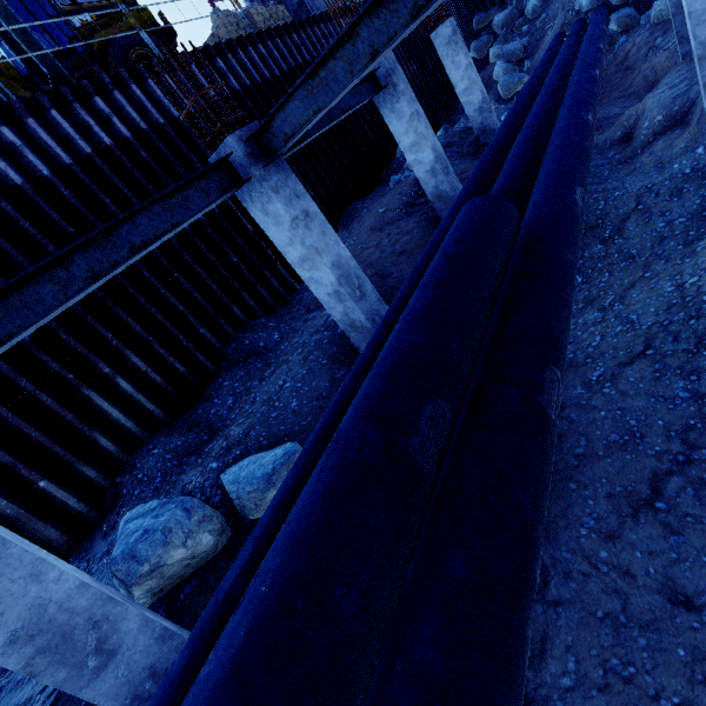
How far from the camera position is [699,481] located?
322 cm

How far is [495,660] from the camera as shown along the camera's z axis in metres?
1.69

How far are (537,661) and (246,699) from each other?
8.52ft

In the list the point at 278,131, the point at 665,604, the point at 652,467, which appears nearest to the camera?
the point at 665,604

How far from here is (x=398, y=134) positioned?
8.68 m

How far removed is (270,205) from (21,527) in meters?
6.48

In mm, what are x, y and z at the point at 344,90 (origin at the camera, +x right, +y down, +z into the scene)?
(-94, -2762, 3955)

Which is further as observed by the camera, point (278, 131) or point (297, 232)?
point (297, 232)

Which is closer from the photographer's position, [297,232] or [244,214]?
[297,232]

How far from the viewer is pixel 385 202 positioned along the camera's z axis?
38.3 feet

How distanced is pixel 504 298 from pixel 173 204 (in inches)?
150

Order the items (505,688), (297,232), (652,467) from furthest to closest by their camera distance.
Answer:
(297,232)
(652,467)
(505,688)

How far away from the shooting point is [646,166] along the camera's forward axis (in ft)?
24.8

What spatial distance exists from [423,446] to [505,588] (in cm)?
78

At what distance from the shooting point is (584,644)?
2.83 meters

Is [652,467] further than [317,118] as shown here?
No

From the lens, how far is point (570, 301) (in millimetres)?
3444

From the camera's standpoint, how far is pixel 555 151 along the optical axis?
5.65 meters

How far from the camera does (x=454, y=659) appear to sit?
1669 mm

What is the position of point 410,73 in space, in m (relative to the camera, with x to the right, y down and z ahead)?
(2.78, -13.65, 18.39)

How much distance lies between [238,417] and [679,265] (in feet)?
24.4

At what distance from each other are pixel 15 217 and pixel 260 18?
11.7 metres

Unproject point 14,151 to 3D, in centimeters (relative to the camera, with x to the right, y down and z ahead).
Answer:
(-617, -368, 686)
